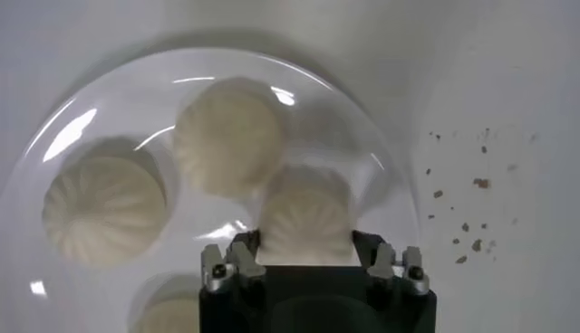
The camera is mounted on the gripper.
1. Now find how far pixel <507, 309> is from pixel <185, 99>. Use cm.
33.8 cm
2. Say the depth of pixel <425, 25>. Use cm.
25.1 cm
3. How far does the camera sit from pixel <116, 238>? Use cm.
19.5 cm
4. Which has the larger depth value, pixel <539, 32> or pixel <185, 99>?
Pixel <539, 32>
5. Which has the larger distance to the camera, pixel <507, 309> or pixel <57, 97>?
Pixel <507, 309>
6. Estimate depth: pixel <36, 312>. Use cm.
22.2 cm
